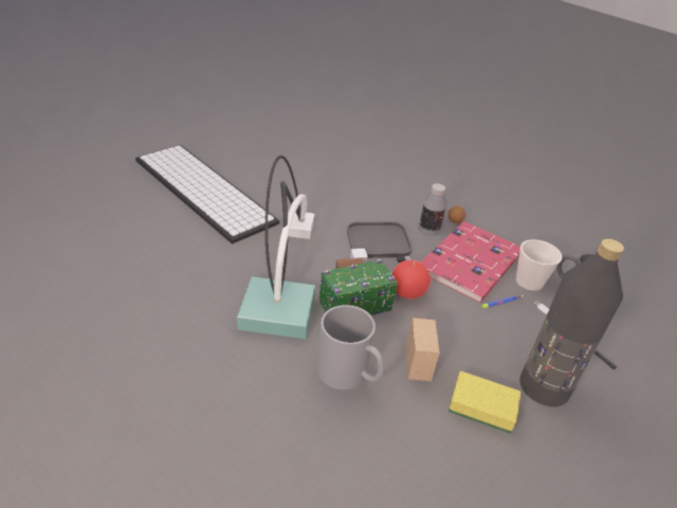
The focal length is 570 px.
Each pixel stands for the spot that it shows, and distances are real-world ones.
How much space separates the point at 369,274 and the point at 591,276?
401 millimetres

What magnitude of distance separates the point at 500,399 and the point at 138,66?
5.495 ft

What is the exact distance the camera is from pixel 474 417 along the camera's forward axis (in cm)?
91.5

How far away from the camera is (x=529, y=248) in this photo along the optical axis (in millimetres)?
1206

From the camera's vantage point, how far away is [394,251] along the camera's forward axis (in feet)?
4.119

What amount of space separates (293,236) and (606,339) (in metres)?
0.676

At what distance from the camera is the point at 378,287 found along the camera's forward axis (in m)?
1.049

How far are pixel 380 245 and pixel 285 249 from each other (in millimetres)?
314

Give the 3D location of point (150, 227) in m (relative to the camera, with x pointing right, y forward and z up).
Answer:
(-0.414, 1.254, 0.060)

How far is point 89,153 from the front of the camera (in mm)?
1477

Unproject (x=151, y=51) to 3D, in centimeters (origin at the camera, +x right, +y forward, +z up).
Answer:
(-68.6, 209.0, 74.5)

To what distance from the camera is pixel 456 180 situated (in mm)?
1535

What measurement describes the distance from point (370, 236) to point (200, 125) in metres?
0.688

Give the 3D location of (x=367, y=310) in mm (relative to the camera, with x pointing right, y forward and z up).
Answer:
(56, 1078, -108)

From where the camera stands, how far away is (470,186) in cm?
151.4

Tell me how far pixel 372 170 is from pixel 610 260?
82.7 cm

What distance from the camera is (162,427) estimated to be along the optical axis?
2.832 ft

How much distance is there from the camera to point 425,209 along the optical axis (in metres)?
1.286
